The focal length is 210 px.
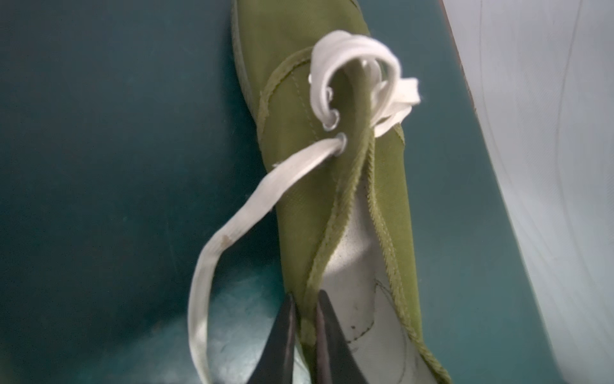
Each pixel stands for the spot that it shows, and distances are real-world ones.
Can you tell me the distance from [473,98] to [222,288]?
413 millimetres

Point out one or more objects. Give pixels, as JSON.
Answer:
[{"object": "shoe", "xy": [332, 99]}]

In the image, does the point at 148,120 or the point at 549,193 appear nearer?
the point at 148,120

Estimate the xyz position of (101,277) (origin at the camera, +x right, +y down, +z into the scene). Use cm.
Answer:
(-9.2, 3.8, 9.7)

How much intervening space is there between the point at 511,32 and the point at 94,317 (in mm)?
496

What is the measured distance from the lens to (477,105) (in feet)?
1.07

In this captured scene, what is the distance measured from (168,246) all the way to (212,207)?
2.8cm

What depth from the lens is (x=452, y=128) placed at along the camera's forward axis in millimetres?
261

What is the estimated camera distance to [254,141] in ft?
0.46

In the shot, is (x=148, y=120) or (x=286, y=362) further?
(x=148, y=120)

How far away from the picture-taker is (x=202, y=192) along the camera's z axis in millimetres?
121

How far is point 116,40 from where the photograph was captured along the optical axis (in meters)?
0.11

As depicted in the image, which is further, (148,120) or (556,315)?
(556,315)

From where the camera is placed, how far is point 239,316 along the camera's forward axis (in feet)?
0.40

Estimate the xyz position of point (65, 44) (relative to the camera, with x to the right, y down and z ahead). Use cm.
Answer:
(-11.3, -6.3, 10.1)

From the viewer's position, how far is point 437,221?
0.22m

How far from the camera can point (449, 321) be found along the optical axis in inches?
8.09

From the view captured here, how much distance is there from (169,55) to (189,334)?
0.14 metres
